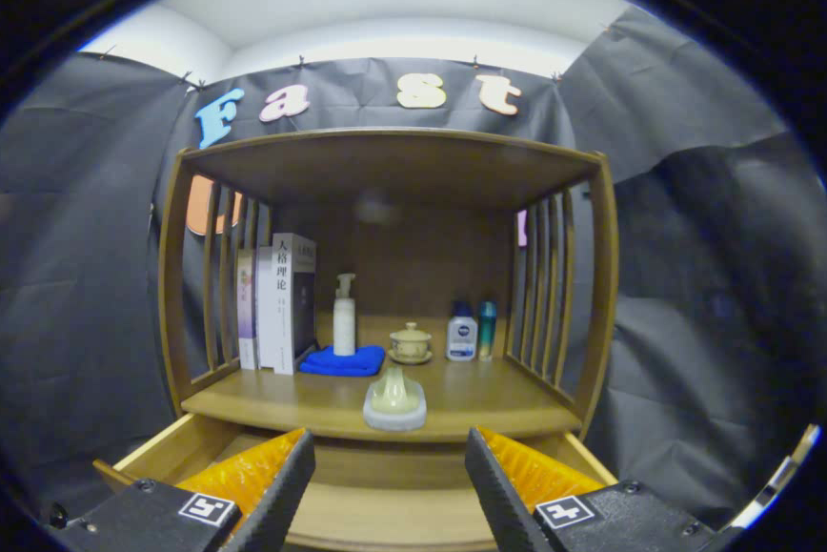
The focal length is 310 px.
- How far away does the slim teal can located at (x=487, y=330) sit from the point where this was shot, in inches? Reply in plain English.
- The slim teal can located at (x=487, y=330) is at a depth of 24.8 in.
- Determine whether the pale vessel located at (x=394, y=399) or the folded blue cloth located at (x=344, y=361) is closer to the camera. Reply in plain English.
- Comparing the pale vessel located at (x=394, y=399) with the folded blue cloth located at (x=344, y=361), the nearer to the camera is the pale vessel.
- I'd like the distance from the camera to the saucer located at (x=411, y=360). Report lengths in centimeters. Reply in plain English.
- Looking through the camera, the saucer located at (x=411, y=360) is about 58.7 cm away.
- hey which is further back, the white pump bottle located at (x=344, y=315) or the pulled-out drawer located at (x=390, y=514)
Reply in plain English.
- Between the white pump bottle located at (x=344, y=315) and the pulled-out drawer located at (x=390, y=514), the object deeper in the scene is the white pump bottle.
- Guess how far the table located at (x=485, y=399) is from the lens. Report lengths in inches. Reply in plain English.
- Measured from the camera, the table located at (x=485, y=399) is 16.4 in away.
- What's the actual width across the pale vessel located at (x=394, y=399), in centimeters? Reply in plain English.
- The span of the pale vessel located at (x=394, y=399) from edge to edge is 7.2 cm.
